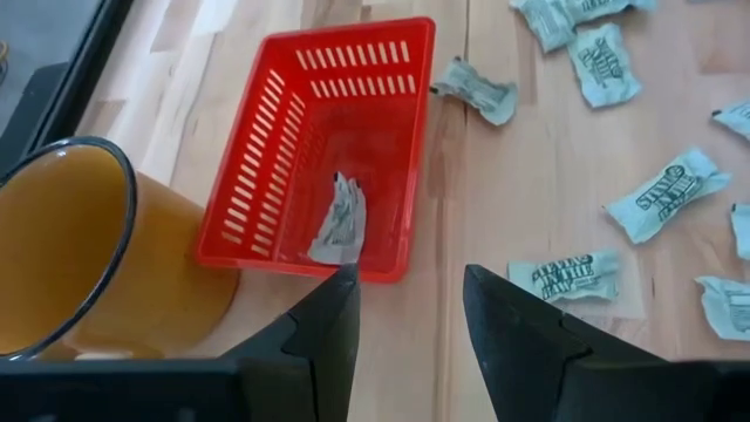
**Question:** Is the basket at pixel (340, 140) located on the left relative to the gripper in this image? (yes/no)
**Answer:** yes

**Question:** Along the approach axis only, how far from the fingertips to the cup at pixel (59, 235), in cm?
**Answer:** Ignoring sideways offset, the cup at pixel (59, 235) is ahead of the fingertips along the approach axis by 10.3 cm.

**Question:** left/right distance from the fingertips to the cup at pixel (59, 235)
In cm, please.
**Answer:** To line the gripper up with the cup at pixel (59, 235), it needs to move 19.6 cm left.

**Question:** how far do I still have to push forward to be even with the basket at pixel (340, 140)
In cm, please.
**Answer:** The forward distance from the fingertips along the gripper's pointing direction to the basket at pixel (340, 140) is 16.7 cm.

